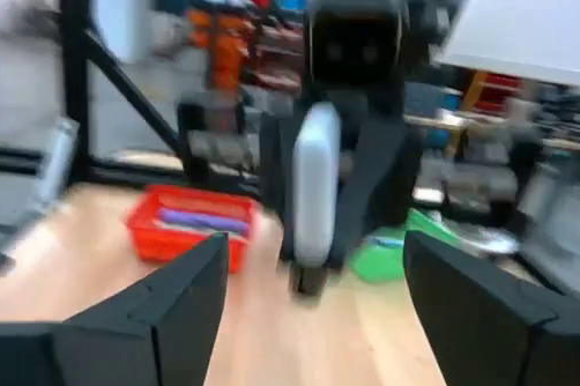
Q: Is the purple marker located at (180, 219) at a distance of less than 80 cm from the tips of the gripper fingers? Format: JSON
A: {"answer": true}
